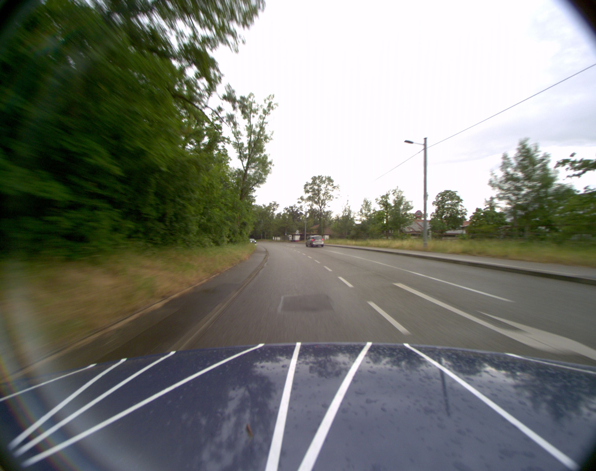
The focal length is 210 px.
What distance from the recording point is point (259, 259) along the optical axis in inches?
594

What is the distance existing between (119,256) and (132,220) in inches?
112

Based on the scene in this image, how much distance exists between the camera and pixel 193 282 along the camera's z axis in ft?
21.8

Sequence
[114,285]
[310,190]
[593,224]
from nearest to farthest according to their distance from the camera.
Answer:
[114,285] < [593,224] < [310,190]

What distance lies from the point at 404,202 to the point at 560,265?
75.1 feet

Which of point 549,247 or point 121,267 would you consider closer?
point 121,267

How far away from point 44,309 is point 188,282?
3.12 meters

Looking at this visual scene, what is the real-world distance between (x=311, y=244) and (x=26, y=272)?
26555 mm

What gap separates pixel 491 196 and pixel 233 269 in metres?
19.7

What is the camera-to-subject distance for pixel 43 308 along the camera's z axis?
310cm

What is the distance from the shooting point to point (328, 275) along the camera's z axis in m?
8.75

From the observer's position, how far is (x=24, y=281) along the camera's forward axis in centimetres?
375

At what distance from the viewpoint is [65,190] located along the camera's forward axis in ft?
15.0

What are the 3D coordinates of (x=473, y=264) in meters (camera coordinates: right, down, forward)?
(7.59, 1.18, 9.13)

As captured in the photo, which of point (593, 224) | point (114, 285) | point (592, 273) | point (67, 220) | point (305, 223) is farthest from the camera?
point (305, 223)

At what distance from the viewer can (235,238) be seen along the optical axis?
1749 centimetres

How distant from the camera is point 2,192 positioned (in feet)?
11.8

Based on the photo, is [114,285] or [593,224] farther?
[593,224]

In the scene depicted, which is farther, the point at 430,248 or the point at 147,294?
the point at 430,248

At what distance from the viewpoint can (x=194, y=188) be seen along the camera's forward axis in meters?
7.25

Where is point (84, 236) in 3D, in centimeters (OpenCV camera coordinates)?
(-484, -2, 470)

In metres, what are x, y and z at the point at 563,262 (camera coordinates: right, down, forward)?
(10.77, 1.00, 8.52)

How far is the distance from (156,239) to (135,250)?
1366 mm
